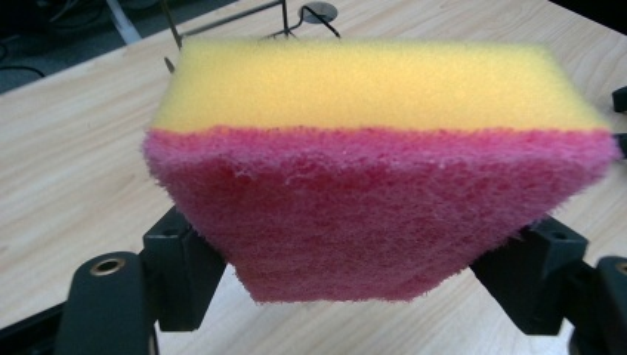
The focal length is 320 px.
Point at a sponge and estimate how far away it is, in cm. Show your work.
Pixel: (355, 159)
Endpoints: (151, 170), (605, 170)
Size in pixels = 605 - 151 = 454 px
True size: about 5.5 cm
Distance from the camera = focal length * true size / size in pixels = 320 * 5.5 / 454 = 3.9 cm
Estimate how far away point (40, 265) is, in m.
0.230
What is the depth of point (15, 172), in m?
0.272
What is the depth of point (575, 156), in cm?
3.8
